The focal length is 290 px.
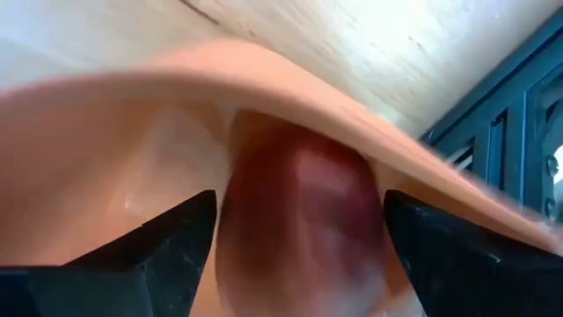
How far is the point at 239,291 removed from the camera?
10.0 cm

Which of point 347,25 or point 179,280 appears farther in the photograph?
point 347,25

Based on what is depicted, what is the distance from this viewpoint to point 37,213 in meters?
0.13

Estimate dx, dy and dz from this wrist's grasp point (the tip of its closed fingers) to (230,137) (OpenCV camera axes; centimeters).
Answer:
(-3.3, -2.7, 1.4)

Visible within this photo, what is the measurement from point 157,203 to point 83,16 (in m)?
0.09

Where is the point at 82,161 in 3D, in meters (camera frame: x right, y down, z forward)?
(-0.084, 0.001, 0.120)

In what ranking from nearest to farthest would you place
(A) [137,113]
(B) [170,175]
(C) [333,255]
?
(C) [333,255], (A) [137,113], (B) [170,175]

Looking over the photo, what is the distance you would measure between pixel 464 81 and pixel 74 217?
0.656 feet

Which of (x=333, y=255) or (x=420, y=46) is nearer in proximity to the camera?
(x=333, y=255)

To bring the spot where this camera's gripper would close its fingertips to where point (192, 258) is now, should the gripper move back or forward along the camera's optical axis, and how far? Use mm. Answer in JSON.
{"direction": "back", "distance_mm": 26}

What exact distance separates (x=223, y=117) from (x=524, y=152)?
0.14 meters

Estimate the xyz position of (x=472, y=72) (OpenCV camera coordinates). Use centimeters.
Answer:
(9.1, -4.1, 13.5)

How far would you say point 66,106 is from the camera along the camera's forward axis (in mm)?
104

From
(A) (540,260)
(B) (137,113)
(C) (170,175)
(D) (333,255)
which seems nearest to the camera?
(A) (540,260)

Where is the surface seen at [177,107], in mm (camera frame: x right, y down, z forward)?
(-41, -20, 113)

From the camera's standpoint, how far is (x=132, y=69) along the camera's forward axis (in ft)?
0.33

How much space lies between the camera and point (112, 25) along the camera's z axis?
0.09 metres

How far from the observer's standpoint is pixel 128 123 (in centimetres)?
11.3

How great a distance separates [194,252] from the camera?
0.09 m

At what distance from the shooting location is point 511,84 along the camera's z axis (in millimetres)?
130

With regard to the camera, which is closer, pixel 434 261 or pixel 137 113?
pixel 434 261

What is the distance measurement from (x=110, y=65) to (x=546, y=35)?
17.7cm

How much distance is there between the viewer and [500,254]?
62mm

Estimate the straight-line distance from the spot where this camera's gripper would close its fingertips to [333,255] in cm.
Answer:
2.4

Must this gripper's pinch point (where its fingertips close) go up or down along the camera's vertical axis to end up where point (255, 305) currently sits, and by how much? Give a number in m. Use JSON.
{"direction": "down", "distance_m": 0.031}

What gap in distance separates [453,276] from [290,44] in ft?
0.30

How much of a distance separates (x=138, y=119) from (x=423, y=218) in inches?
4.25
